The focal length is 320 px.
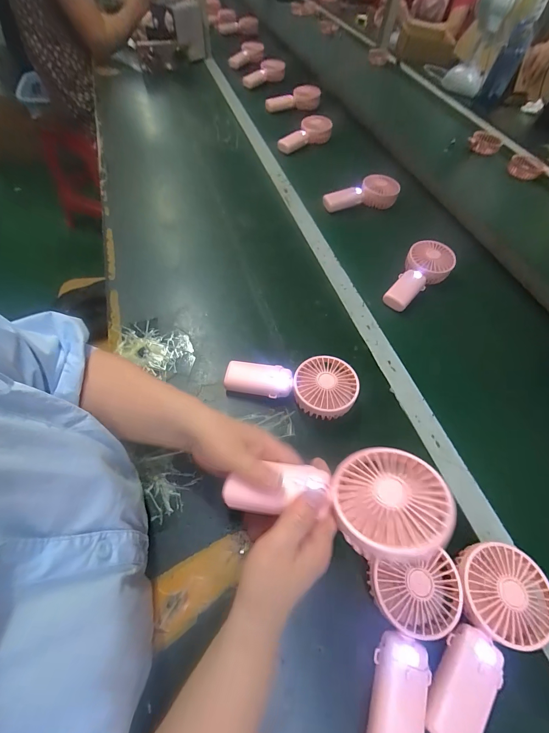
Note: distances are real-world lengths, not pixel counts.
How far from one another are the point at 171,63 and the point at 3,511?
1.44 m

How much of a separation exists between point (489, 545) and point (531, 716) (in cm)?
15.4

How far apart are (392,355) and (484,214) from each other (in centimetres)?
83.9

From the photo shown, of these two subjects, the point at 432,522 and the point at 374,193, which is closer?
the point at 432,522

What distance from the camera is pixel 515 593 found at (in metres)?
0.31

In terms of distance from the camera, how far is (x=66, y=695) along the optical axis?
0.18 m

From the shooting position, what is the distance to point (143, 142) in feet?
3.76

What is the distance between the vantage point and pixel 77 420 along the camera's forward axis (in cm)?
28.4

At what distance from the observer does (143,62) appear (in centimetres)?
110.1

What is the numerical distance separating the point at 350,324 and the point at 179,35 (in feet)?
4.20

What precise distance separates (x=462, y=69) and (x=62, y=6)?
1321 mm

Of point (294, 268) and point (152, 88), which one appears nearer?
point (294, 268)

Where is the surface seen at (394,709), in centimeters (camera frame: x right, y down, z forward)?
(10.4, 29.7, 27.6)

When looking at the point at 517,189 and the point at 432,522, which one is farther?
the point at 517,189

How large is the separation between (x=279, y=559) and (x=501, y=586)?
24.7 centimetres

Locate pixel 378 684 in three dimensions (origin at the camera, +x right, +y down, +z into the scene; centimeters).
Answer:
(9.4, 28.8, 28.9)

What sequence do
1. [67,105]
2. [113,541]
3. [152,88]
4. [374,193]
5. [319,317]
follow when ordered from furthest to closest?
[67,105], [152,88], [374,193], [319,317], [113,541]

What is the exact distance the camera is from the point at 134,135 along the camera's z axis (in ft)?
3.76

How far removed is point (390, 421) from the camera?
1.472 ft

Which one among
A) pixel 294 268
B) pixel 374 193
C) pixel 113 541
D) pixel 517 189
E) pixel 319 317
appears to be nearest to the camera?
pixel 113 541

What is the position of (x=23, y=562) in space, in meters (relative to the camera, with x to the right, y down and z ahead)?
(-0.159, 0.125, 0.203)

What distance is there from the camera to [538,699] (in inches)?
12.47

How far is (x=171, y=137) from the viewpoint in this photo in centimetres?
108.7
